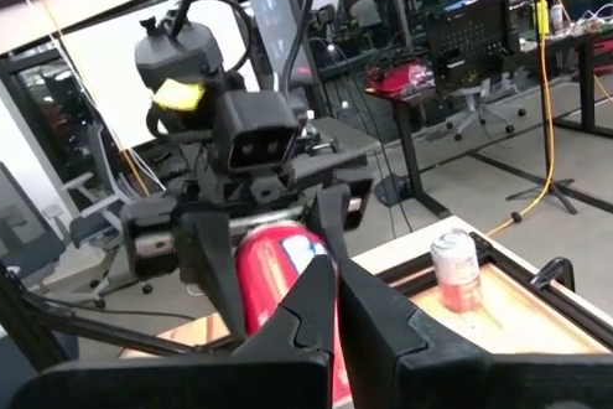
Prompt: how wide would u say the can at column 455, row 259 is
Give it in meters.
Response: 0.062 m

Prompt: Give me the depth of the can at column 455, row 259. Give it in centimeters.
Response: 60.1 cm

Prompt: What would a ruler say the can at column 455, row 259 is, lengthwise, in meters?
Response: 0.129 m

